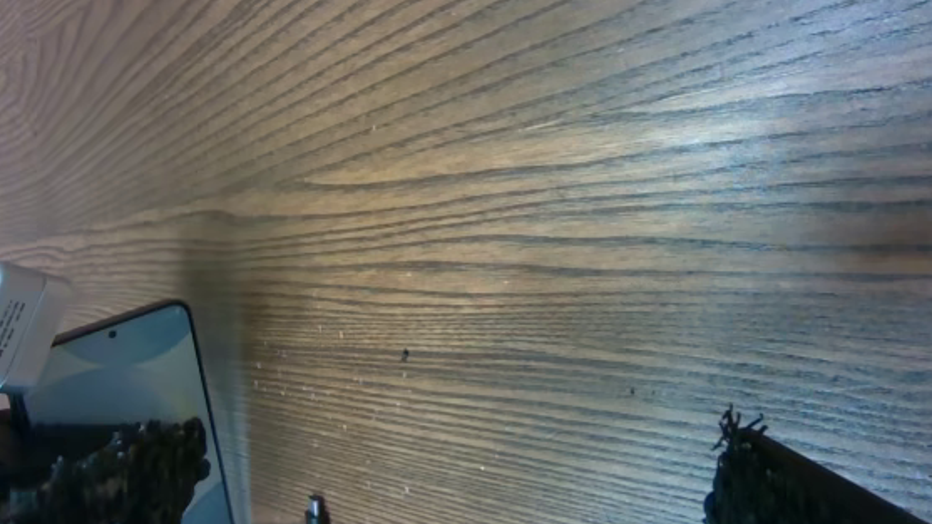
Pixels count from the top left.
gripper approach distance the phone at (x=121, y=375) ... 111 mm.
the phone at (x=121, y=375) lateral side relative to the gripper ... Left.
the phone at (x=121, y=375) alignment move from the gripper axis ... Left: 142 mm / down: 68 mm.
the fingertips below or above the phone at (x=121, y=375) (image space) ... Below.
